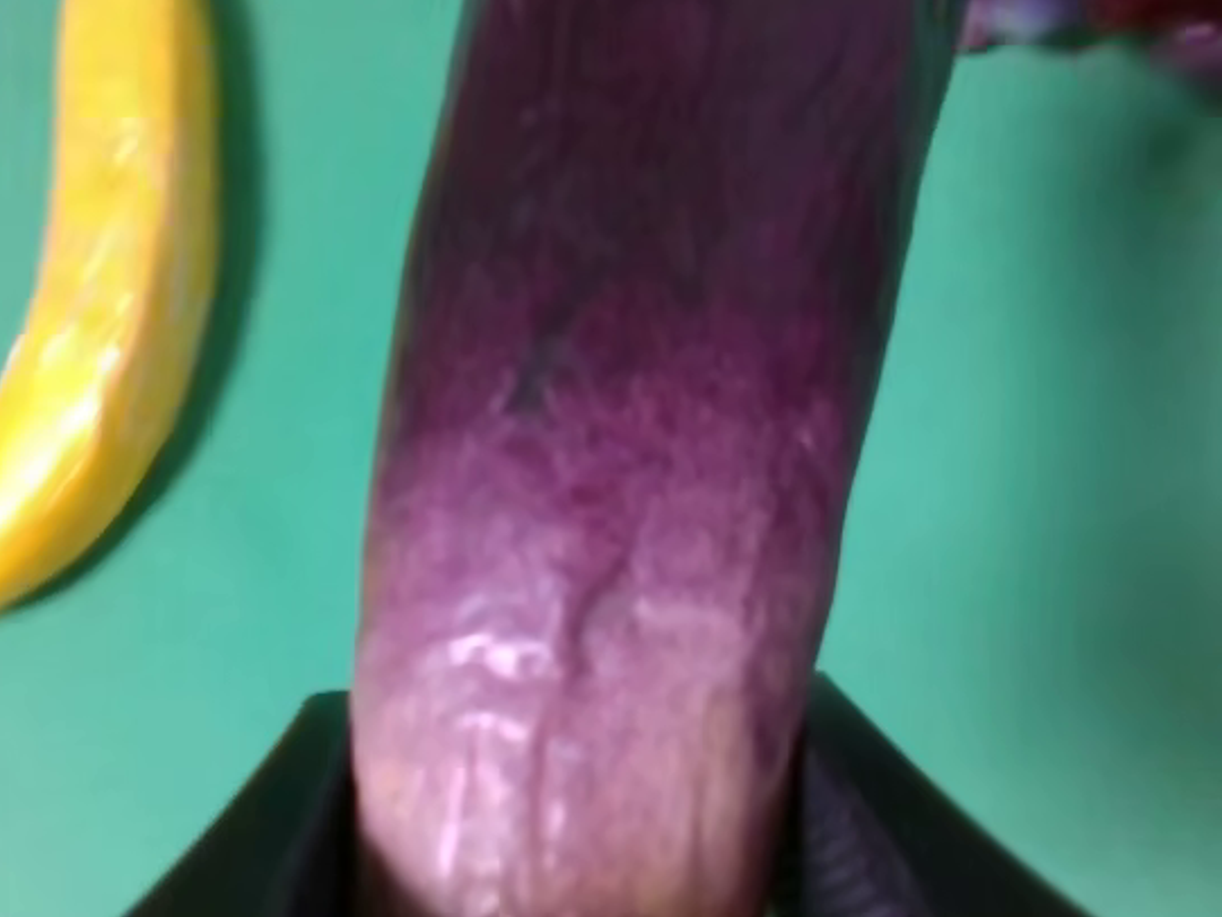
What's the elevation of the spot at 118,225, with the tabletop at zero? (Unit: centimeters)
3.0 centimeters

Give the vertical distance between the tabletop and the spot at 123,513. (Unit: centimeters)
0.0 centimeters

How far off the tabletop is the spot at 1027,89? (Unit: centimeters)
0.0 centimeters

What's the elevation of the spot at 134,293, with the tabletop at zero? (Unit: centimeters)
2.9 centimeters

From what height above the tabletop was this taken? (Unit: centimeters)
30.3 centimeters

